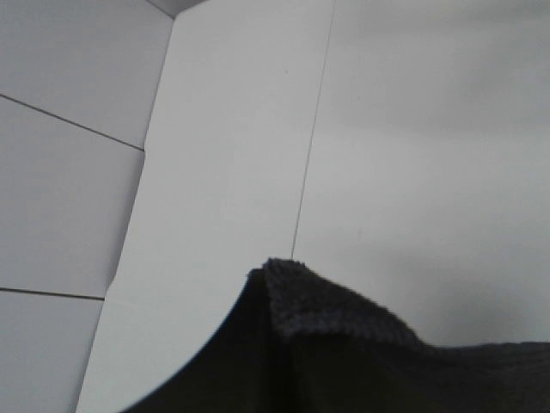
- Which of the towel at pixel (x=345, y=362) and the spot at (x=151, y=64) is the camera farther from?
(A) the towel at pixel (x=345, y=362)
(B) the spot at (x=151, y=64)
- (B)
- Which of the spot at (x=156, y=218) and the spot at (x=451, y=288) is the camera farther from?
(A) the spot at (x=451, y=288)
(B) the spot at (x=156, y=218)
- (B)
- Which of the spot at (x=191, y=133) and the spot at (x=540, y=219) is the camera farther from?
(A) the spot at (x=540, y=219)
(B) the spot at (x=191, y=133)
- (B)
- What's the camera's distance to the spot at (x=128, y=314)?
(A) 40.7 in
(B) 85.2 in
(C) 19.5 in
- (A)
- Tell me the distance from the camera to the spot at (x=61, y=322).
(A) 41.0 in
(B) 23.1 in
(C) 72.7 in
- (A)
